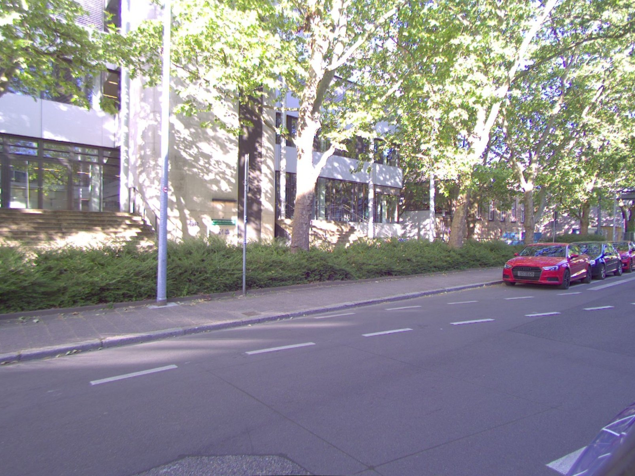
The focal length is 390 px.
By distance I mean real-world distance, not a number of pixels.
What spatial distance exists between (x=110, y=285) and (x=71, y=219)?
26.7 feet

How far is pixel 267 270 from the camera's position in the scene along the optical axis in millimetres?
10194

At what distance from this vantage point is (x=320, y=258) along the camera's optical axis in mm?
11287

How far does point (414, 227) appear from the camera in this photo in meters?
44.8

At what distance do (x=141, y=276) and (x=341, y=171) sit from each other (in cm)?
2318

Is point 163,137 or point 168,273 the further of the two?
point 168,273

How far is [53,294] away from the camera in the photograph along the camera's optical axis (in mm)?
6991

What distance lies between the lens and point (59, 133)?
17.5m

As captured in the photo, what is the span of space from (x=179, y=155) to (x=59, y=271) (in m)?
9.65

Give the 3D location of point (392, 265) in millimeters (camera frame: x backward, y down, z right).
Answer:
(-13367, 885, 2509)

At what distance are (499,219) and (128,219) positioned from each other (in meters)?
50.3

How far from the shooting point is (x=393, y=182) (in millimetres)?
34273

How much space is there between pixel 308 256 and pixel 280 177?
35.6 ft

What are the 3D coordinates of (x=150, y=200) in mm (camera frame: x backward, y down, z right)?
(-16201, -1510, -7037)

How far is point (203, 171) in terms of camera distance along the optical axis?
17141 mm

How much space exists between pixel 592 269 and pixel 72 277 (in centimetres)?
1597

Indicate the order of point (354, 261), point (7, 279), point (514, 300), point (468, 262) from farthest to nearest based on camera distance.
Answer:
1. point (468, 262)
2. point (354, 261)
3. point (514, 300)
4. point (7, 279)

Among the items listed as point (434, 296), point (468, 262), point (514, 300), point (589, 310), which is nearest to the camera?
point (589, 310)

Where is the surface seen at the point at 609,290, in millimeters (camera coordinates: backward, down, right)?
(-11773, 1440, 8363)

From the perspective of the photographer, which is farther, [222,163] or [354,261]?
[222,163]

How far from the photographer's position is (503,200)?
158 feet

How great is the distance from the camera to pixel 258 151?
19114 mm

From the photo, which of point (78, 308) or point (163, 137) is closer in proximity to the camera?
point (78, 308)
